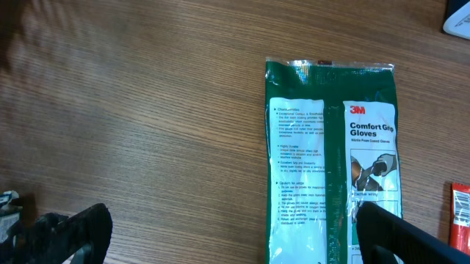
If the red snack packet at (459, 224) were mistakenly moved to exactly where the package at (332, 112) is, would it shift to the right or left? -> left
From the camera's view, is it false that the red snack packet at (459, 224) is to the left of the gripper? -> yes
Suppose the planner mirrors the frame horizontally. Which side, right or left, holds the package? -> left
